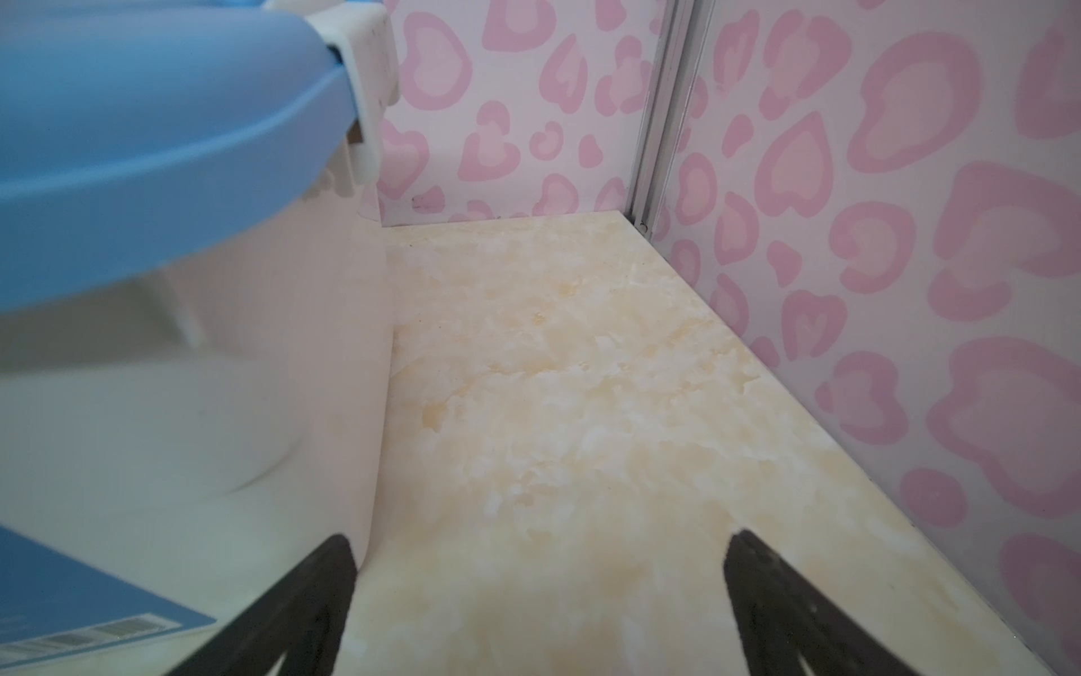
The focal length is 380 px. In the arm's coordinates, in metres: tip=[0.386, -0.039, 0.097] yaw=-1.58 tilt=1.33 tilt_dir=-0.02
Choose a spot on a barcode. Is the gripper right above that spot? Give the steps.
Barcode: pixel (129, 625)
Spot straight below the gripper: (524, 655)
Offset right in the picture ≈ -0.138 m
Offset up in the picture ≈ 0.002 m
Picture right, in the arm's axes = (cos(yaw), sin(yaw)) = (cos(-1.58), sin(-1.58)) = (-0.009, -1.000)
Picture up, in the arm's axes = (-sin(yaw), cos(yaw)) = (1.000, -0.009)
Move = offset right · picture right + offset up · picture up = -0.138 · (-0.009, -1.000) + 0.002 · (1.000, -0.009) = (0.003, 0.138) m
Target = tip + move = (0.386, -0.039) + (0.003, 0.138) = (0.389, 0.099) m
Length of the move = √(0.003² + 0.138²) = 0.138 m
Lined up (within 0.02 m)? 0.138 ≥ 0.02, so no
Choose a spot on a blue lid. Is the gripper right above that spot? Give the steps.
Blue lid: pixel (178, 114)
Spot straight below the gripper: (524, 655)
Offset right in the picture ≈ -0.049 m
Offset up in the picture ≈ 0.017 m
Picture right, in the arm's axes = (cos(yaw), sin(yaw)) = (cos(-1.58), sin(-1.58)) = (-0.009, -1.000)
Picture up, in the arm's axes = (-sin(yaw), cos(yaw)) = (1.000, -0.009)
Move = offset right · picture right + offset up · picture up = -0.049 · (-0.009, -1.000) + 0.017 · (1.000, -0.009) = (0.017, 0.049) m
Target = tip + move = (0.386, -0.039) + (0.017, 0.049) = (0.403, 0.010) m
Length of the move = √(0.017² + 0.049²) = 0.052 m
Lined up (within 0.02 m)? 0.052 ≥ 0.02, so no
